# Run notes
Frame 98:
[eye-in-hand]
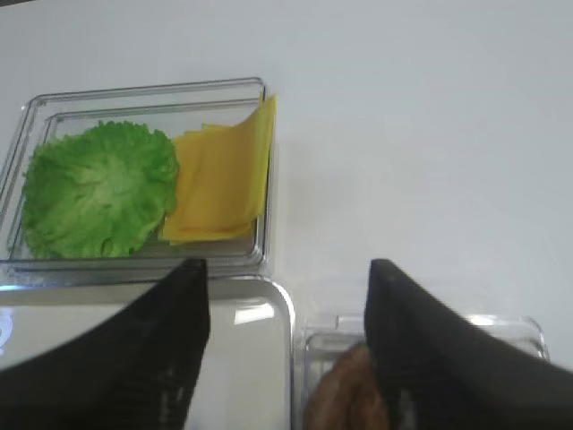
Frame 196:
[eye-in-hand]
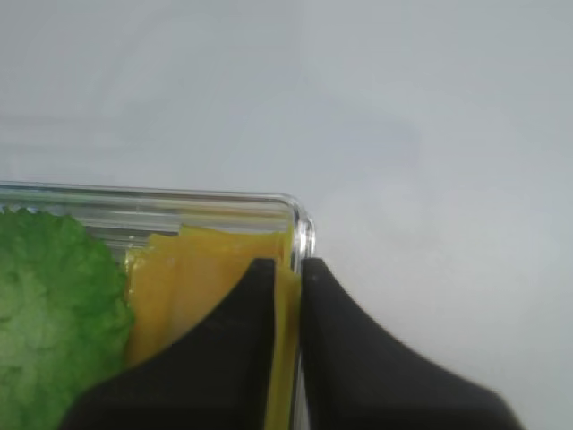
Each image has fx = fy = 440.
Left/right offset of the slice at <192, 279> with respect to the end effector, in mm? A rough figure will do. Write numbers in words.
Left: forty millimetres
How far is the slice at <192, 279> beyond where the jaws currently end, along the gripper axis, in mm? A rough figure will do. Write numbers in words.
Fifty-eight millimetres
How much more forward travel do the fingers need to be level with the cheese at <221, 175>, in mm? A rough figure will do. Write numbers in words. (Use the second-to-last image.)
Two hundred millimetres
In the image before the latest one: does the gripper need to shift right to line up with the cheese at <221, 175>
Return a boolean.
False
